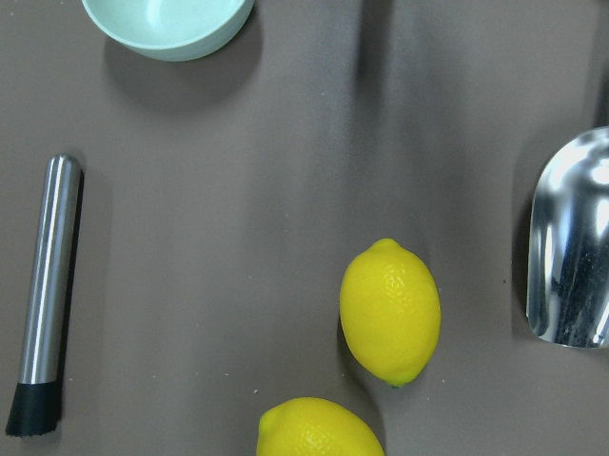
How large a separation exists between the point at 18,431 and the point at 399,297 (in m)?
0.278

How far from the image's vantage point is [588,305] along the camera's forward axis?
30.4cm

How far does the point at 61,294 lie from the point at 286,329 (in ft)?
0.565

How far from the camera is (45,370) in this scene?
31.8 cm

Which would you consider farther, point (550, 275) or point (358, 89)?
point (358, 89)

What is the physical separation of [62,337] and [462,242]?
31.4cm

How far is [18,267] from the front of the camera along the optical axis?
0.351 m

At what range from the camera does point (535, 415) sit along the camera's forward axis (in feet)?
0.999

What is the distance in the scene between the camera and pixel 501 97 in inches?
13.34

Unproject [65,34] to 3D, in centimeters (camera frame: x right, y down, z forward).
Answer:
(-20.8, -16.7, 38.0)

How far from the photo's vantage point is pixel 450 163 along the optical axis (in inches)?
13.18

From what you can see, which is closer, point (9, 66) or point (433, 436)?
point (433, 436)

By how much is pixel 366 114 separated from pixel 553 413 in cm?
25.4

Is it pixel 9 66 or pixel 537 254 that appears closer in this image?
pixel 537 254

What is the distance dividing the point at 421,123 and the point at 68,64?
30.1cm

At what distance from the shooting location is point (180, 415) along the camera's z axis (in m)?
0.324

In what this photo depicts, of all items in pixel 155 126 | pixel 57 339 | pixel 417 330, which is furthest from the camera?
pixel 155 126

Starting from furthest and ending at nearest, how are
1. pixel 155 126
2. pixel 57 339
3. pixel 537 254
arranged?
pixel 155 126 > pixel 57 339 > pixel 537 254

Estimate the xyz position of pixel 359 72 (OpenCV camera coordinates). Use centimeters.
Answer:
(4.3, -12.3, 35.2)

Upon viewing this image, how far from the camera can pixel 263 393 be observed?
322 mm

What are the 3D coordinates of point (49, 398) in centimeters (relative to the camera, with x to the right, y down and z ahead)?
(-18.6, 12.5, 31.8)

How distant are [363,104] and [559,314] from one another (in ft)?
0.687

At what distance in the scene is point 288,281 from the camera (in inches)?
13.07
